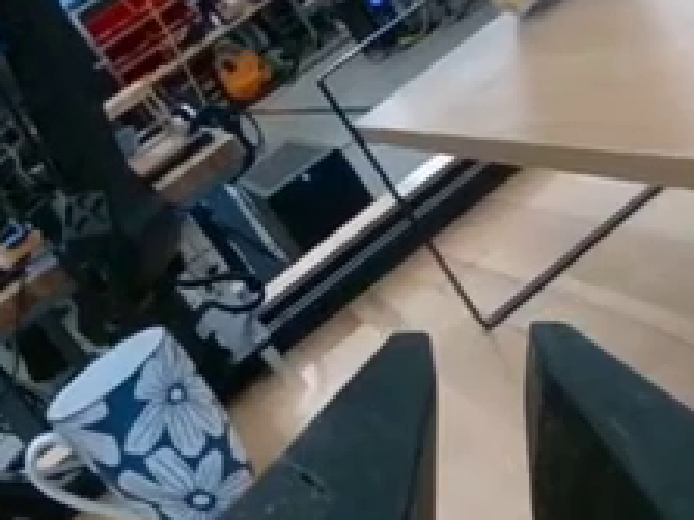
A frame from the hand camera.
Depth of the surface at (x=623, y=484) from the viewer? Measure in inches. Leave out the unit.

3.0

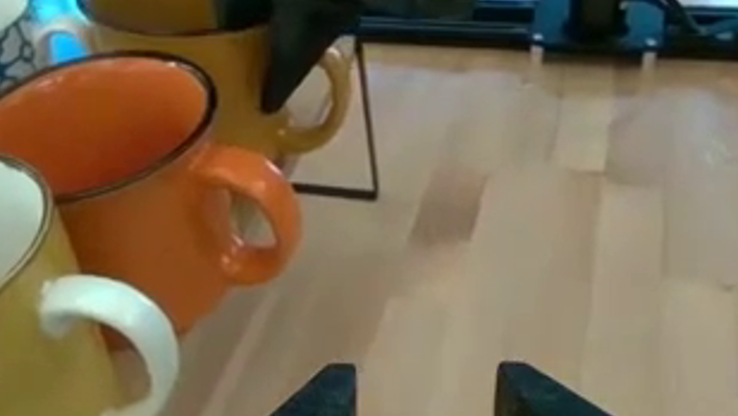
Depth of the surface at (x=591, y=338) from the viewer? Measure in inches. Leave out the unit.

20.4

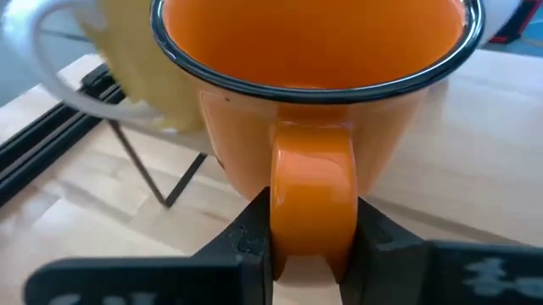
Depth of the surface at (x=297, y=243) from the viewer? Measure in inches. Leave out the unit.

2.8

